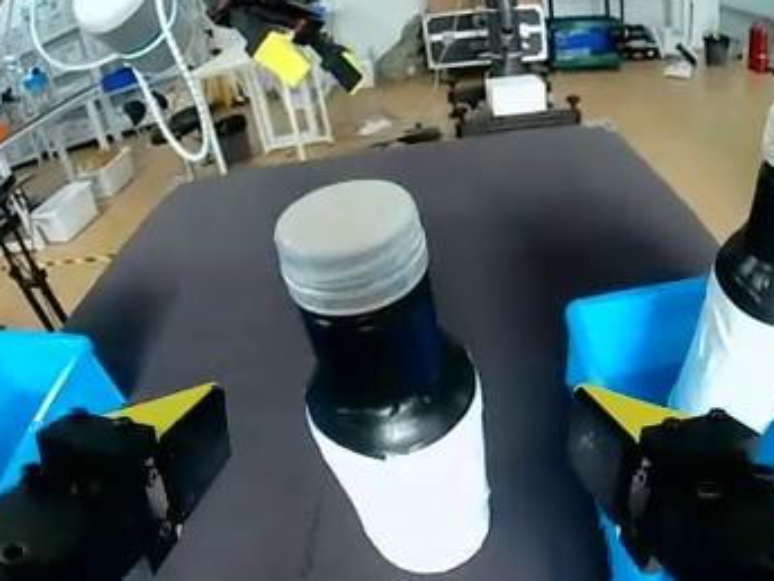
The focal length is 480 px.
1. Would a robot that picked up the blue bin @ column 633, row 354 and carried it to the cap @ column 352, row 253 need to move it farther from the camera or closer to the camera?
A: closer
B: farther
A
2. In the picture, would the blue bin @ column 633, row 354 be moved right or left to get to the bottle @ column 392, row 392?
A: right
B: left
B
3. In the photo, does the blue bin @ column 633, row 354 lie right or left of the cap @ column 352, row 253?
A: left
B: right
B
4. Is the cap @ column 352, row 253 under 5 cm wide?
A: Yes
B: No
A
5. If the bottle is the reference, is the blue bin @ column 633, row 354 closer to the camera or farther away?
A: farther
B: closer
A
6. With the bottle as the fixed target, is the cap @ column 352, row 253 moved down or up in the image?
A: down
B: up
A
